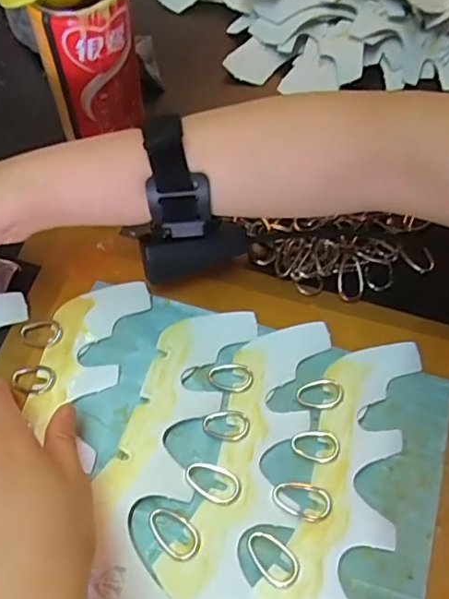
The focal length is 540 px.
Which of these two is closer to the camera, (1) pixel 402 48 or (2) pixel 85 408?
(2) pixel 85 408

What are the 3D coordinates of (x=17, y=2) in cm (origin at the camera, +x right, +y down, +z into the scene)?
(-12.6, -17.8, 34.8)

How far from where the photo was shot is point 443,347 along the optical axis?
14.63 inches

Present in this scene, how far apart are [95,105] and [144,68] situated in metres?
0.086

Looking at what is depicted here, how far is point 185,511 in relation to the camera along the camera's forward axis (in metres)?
0.311

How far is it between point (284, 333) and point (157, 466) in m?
0.122

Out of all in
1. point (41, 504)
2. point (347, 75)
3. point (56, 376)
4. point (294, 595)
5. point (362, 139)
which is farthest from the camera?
point (347, 75)

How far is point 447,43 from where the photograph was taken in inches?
19.83

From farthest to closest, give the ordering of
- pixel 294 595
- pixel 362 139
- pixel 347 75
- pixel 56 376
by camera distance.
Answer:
pixel 347 75 → pixel 56 376 → pixel 362 139 → pixel 294 595

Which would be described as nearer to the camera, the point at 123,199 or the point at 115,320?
the point at 123,199

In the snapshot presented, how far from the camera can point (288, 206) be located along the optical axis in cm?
33.6

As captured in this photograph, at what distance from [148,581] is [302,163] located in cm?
24.8

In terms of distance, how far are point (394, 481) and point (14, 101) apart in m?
0.427

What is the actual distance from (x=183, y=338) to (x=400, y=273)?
0.544 ft

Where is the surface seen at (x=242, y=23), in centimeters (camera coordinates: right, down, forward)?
(1.6, -24.7, 52.0)

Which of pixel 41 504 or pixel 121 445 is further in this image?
pixel 121 445

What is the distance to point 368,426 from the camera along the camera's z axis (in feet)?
1.107

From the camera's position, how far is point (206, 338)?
368 mm

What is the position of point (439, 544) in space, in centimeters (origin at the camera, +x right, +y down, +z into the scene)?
(12.6, 14.3, 30.5)

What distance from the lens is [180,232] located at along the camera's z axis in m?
0.351

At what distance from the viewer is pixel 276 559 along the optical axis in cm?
29.4

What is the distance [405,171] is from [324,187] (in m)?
0.044

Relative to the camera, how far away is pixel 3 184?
307mm
